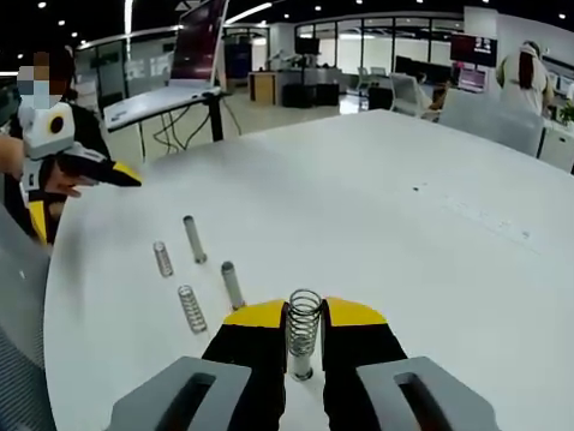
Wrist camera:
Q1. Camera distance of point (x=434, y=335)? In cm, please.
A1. approx. 18.3 centimetres

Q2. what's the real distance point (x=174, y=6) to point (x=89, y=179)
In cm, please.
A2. approx. 560.9 centimetres

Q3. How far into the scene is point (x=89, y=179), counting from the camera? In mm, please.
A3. approx. 268 millimetres

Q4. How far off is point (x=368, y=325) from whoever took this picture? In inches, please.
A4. approx. 3.2 inches

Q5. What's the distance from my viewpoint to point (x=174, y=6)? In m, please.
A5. approx. 3.478 metres

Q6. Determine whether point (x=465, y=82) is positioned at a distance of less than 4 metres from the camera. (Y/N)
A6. Y

